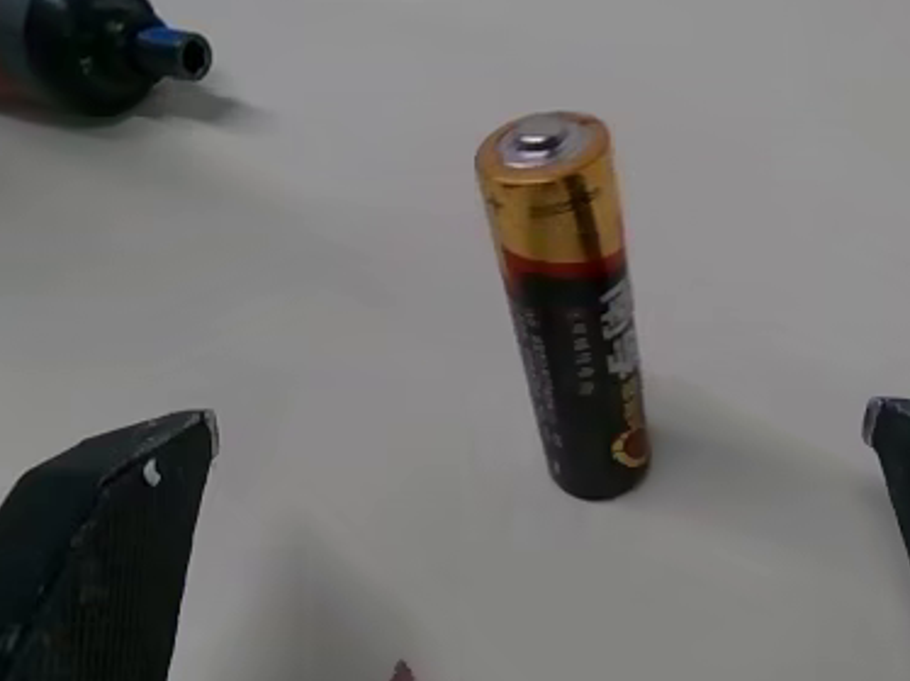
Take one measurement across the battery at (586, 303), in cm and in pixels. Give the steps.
Physical span ≈ 1.3 cm
Endpoints: (511, 315), (631, 297)
Span in the image = √((631 − 511)² + (315 − 297)²) = 121 px
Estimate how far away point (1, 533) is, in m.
0.069
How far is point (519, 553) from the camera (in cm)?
12.2
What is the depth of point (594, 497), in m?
0.123
